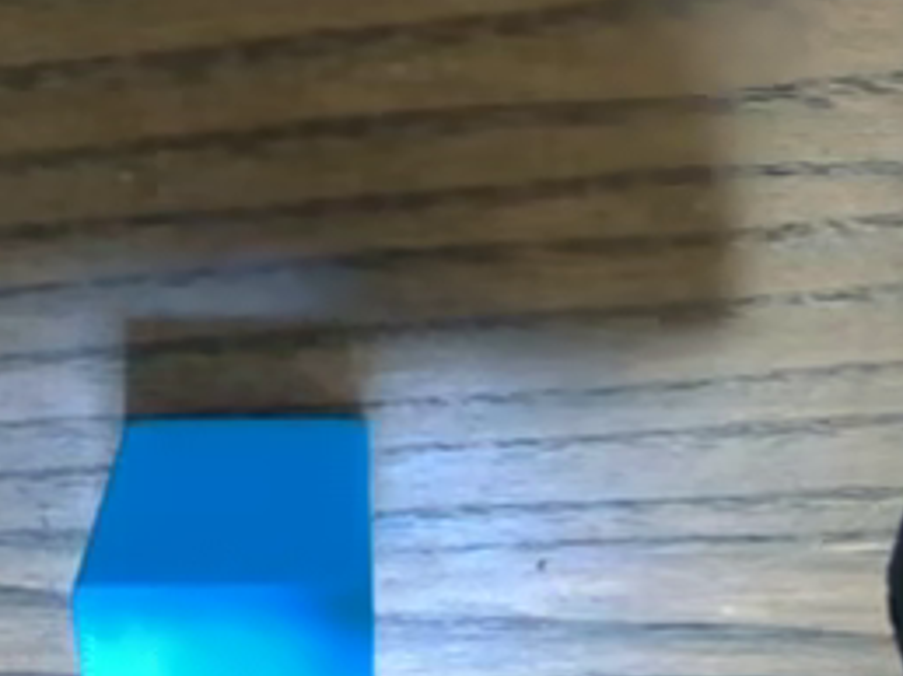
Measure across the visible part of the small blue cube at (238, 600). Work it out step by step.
True size: about 2.5 cm
Opposite edges: (75, 600), (369, 600)
Apparent size = 369 - 75 = 294 px
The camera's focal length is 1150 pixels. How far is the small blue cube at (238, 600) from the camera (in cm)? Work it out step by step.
Distance from the camera = focal length * true size / apparent size = 1150 * 2.5 / 294 = 9.8 cm
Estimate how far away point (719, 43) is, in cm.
10.6
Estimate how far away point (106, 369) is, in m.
0.117
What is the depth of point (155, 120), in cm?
10.8
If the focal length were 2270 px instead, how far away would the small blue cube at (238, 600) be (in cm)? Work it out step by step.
Distance from the camera = focal length * true size / apparent size = 2270 * 2.5 / 294 = 19.3 cm
